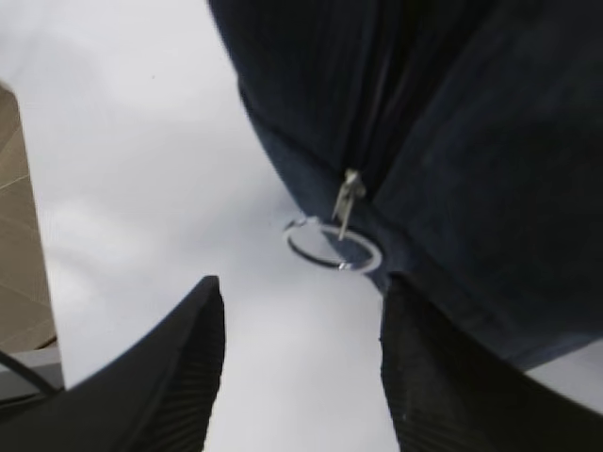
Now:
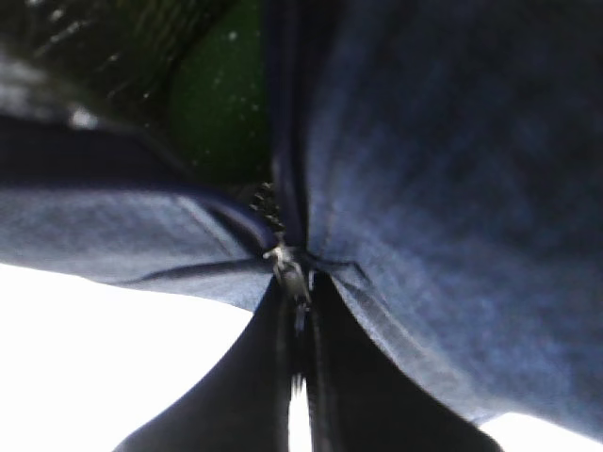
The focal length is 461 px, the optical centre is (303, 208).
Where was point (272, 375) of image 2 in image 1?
on the gripper
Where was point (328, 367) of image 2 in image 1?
on the gripper
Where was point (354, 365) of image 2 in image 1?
on the gripper
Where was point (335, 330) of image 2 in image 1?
on the gripper
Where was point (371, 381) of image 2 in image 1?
on the gripper
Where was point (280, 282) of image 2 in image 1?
on the gripper
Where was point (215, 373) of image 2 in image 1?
on the gripper
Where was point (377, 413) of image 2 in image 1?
on the gripper
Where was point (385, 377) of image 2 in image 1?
on the gripper
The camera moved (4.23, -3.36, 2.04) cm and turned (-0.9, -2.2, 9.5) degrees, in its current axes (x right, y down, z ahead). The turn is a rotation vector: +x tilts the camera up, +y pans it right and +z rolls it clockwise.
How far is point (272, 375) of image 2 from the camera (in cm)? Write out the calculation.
Same point in image 1: it moves with the camera, so can't triangulate
Depth ≈ 7.5 cm
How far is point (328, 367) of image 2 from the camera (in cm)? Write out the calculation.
Same point in image 1: it moves with the camera, so can't triangulate
Depth ≈ 7.7 cm
